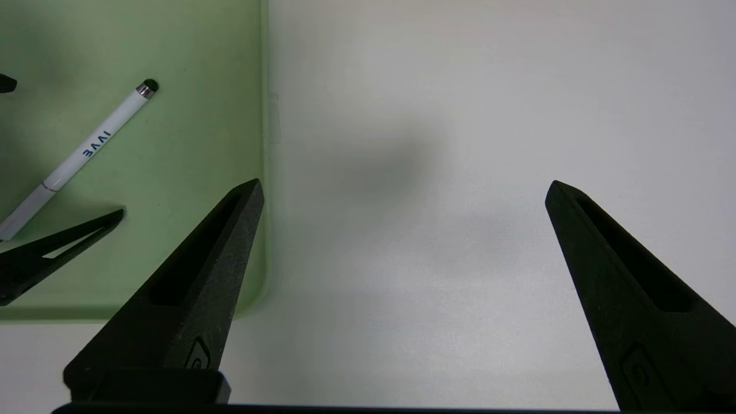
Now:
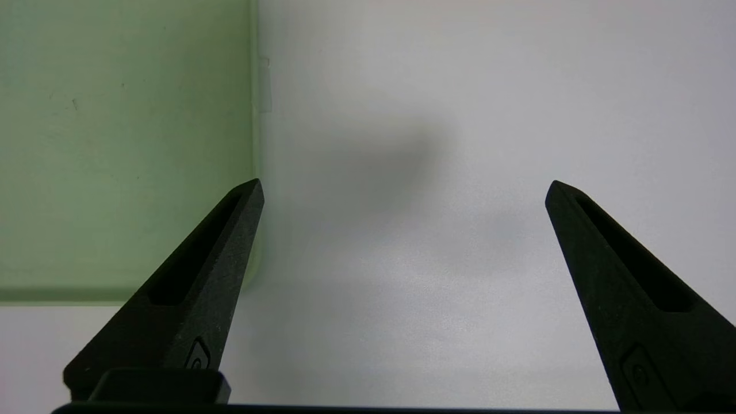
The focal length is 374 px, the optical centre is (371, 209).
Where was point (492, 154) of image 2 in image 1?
[484, 161]
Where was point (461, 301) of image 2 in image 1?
[461, 303]
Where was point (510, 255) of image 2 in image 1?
[507, 258]
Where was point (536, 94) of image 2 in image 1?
[524, 102]
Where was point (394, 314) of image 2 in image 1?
[397, 319]
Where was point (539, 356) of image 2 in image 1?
[540, 355]
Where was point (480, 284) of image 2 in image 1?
[479, 287]
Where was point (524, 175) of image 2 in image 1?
[516, 179]
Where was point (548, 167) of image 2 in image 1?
[539, 171]
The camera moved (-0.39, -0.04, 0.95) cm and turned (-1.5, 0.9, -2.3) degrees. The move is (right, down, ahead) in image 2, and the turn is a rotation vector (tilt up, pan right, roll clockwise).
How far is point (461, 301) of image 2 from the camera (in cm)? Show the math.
Match in image 1: (461, 303)
Lens distortion: small
Corrected for the turn = (461, 303) rotated by (1.5, -0.9, 2.3) degrees = (451, 296)
Parallax in x = 451 - 461 = -10 px
Pixels from centre = 451 - 371 = 80 px
Depth = (focal length * move right - pixels from centre * move ahead) / parallax = (374 * (-0.39) - 80 * 0.95) / (-10) = (-145.86 - 76) / (-10) = -221.86 / (-10) = 22.2 cm
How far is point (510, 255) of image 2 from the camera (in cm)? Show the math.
Match in image 1: (507, 258)
Lens distortion: small
Corrected for the turn = (507, 258) rotated by (1.5, -0.9, 2.3) degrees = (498, 253)
Parallax in x = 498 - 510 = -12 px
Pixels from centre = 498 - 371 = 127 px
Depth = (focal length * move right - pixels from centre * move ahead) / parallax = (374 * (-0.39) - 127 * 0.95) / (-12) = (-145.86 - 120.65) / (-12) = -266.51 / (-12) = 22.2 cm
